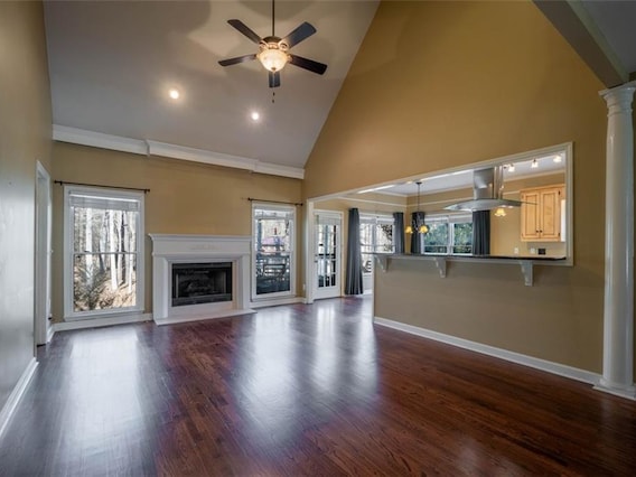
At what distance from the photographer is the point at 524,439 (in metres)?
2.17

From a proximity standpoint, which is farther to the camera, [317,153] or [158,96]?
[317,153]

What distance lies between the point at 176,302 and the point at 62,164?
282 cm

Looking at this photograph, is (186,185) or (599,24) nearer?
(599,24)

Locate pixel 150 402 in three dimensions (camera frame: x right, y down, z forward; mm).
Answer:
(-1394, 1364, 2597)

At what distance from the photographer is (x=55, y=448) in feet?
6.56

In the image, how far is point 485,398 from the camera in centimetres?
277

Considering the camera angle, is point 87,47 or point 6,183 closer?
point 6,183

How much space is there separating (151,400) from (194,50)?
4350 mm

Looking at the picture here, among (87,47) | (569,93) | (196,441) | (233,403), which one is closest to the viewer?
(196,441)

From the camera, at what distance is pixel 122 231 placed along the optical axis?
17.3ft

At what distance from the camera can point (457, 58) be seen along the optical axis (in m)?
3.98

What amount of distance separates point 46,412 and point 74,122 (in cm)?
414

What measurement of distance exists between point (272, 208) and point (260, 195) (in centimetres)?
42

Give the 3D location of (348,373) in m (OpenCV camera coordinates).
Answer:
(0.31, 1.38, 3.24)

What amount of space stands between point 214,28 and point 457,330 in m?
5.14

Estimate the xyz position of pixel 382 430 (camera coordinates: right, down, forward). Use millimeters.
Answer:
(453, 1357, 2243)

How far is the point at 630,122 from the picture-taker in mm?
2793

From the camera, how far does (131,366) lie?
11.0 ft

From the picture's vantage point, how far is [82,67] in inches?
162

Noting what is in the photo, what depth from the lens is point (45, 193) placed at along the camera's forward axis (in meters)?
4.14

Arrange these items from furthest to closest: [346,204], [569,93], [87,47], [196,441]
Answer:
[346,204]
[87,47]
[569,93]
[196,441]

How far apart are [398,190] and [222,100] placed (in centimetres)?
531
